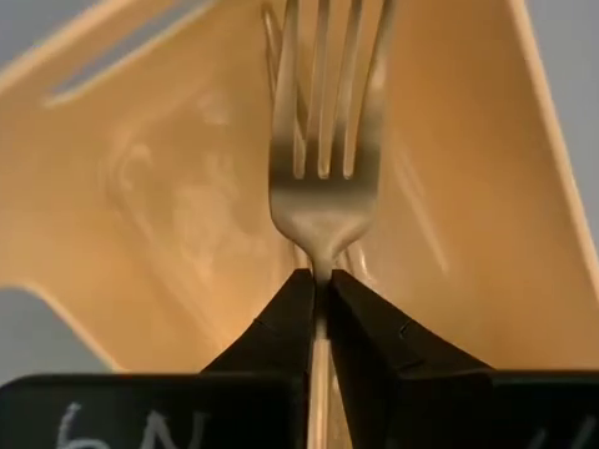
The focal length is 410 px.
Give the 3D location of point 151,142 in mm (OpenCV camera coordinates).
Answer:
(-60, -33, 163)

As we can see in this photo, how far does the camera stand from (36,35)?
142mm

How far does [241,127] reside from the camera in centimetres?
15.7

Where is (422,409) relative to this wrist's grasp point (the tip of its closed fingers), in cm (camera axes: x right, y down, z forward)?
(0.8, 0.7, -5.6)

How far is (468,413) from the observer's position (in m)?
0.04

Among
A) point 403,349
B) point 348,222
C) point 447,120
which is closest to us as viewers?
point 403,349

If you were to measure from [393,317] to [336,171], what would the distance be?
0.139 feet

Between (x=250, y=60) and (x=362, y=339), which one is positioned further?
(x=250, y=60)

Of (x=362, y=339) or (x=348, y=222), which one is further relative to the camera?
(x=348, y=222)

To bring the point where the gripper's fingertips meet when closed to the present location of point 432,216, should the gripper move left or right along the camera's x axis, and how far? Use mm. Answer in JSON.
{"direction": "right", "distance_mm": 51}

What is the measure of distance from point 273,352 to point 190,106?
121 mm

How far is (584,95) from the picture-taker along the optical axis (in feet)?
0.55

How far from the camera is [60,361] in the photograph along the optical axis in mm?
191

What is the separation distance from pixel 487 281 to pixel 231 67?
0.14 meters

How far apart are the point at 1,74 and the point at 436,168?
6.78 inches

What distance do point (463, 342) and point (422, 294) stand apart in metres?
0.03

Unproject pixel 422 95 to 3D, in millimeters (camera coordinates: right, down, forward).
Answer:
(49, -52, 163)

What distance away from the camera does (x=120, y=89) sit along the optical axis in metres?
0.15

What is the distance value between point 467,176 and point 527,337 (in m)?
0.08

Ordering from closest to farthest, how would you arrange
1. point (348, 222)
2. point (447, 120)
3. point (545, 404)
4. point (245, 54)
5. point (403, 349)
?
point (545, 404)
point (403, 349)
point (348, 222)
point (245, 54)
point (447, 120)

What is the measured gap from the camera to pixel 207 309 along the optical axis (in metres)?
0.18

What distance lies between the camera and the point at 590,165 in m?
0.18

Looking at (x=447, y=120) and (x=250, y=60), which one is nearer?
(x=250, y=60)

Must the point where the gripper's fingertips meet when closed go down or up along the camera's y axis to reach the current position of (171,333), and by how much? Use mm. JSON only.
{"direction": "down", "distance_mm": 30}

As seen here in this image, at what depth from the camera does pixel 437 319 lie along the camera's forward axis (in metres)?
0.19

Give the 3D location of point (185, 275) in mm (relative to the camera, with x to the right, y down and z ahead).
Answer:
(-50, 22, 175)

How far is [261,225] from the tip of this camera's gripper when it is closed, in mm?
66
